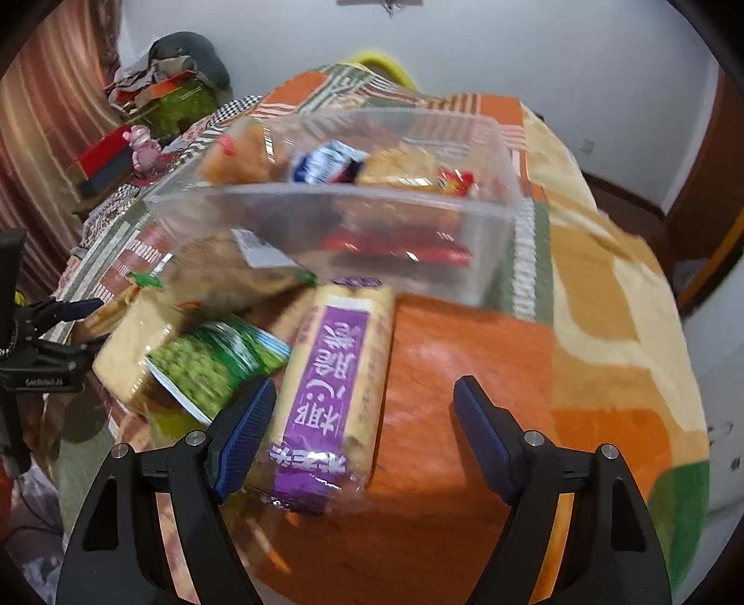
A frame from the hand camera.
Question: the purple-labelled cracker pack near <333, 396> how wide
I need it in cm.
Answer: It measures about 4.3 cm.

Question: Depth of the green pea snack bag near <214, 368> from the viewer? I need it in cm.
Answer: Its depth is about 11.7 cm.

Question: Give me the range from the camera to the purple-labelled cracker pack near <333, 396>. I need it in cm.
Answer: The camera is 10.9 cm from the purple-labelled cracker pack near <333, 396>.

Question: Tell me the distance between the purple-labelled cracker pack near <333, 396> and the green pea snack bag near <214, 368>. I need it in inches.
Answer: It's about 2.2 in.

